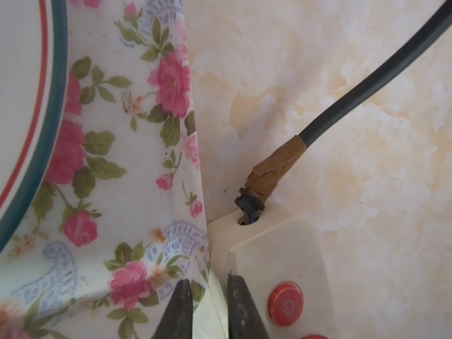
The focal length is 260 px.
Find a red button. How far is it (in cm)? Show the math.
Location: (284, 304)
Endpoints: (285, 281), (285, 326)
Size in the image = 326 - 281 = 45 px
Actual size ≈ 1.7 cm
Distance = focal length × actual size / size in the image = 260 × 1.7 / 45 = 9.8 cm
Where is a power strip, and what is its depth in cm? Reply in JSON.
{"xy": [274, 248], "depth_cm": 10.4}
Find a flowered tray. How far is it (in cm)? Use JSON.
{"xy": [121, 176], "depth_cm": 10.9}
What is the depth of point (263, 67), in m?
0.132
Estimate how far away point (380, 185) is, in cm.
16.0
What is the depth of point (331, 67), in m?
0.145
